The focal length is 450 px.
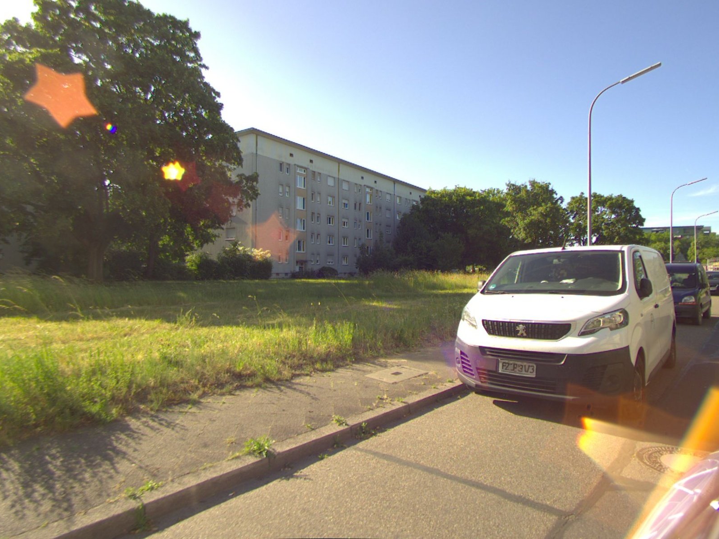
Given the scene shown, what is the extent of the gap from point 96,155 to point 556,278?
19.0m

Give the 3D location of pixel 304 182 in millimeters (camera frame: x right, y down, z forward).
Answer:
(-7107, -10791, 57202)

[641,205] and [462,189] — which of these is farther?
[641,205]

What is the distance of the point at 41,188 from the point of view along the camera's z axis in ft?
55.7

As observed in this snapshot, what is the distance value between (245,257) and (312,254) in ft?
48.6

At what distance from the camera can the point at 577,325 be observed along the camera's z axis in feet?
15.2

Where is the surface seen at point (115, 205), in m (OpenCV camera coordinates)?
(-11.01, -2.75, 19.42)

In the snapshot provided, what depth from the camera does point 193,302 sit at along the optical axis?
1367 centimetres

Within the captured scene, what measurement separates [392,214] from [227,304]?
65.5 m

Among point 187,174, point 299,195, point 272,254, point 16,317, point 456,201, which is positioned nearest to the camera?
point 16,317

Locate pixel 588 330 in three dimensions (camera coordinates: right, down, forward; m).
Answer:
(2.32, 0.60, 4.73)

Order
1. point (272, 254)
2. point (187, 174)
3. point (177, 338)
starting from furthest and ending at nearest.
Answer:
point (272, 254)
point (187, 174)
point (177, 338)

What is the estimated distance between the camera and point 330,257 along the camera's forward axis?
62.1 metres

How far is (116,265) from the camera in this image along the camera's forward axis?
35679 mm

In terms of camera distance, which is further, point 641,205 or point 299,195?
point 641,205

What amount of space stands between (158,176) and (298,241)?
1428 inches

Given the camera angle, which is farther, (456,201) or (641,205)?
(641,205)

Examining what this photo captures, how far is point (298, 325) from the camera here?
348 inches

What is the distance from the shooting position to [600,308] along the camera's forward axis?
15.4ft

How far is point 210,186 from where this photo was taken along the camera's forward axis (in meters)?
26.2

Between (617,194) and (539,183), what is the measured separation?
28.2m

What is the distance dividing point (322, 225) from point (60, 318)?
51366mm

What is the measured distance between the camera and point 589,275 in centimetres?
664
